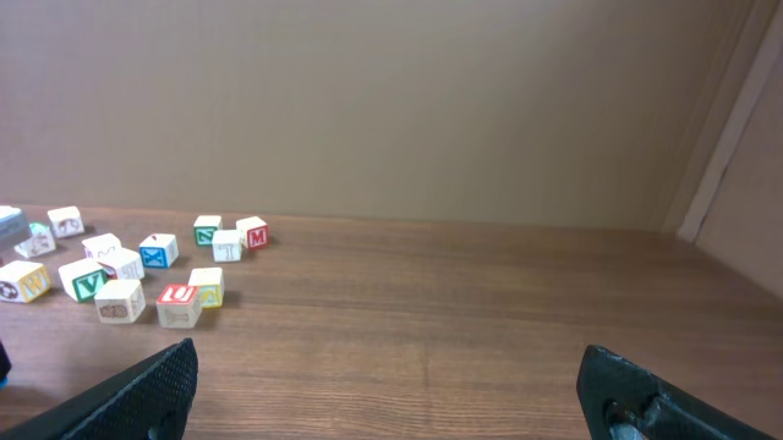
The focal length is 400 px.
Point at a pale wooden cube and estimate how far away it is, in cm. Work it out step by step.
Pixel: (120, 303)
Edges: (119, 280), (119, 323)
Size in pixels = 323 - 280 = 43 px
True size ≈ 4.1 cm
Distance = focal length × true size / size in pixels = 400 × 4.1 / 43 = 38.1 cm
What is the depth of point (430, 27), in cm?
53.7
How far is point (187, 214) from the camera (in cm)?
61.0
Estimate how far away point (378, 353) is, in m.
0.368
